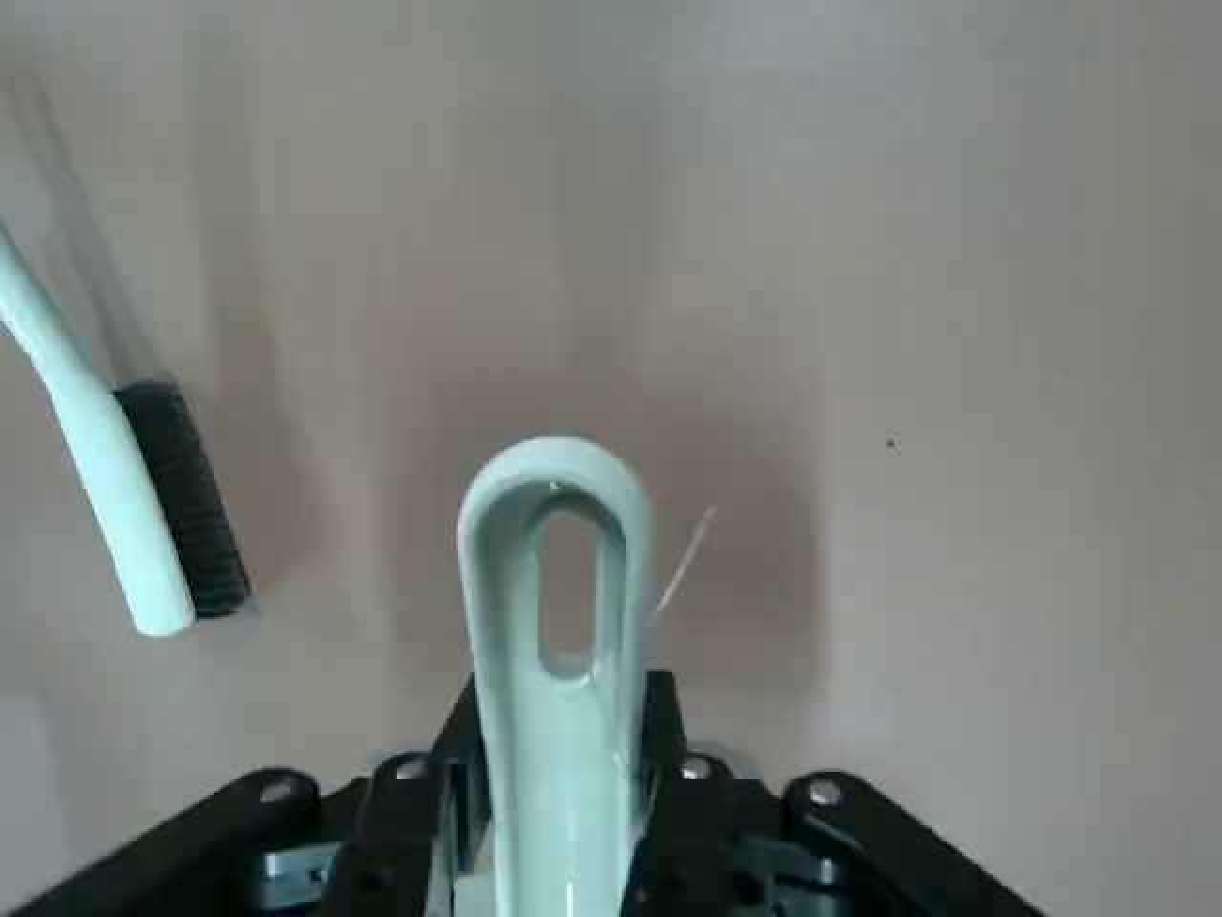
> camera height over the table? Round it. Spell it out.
Forty centimetres.
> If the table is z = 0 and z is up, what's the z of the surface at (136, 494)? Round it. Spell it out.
Five centimetres.
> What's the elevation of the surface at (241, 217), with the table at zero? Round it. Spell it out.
Zero centimetres.
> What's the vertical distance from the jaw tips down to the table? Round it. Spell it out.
Twenty-six centimetres.
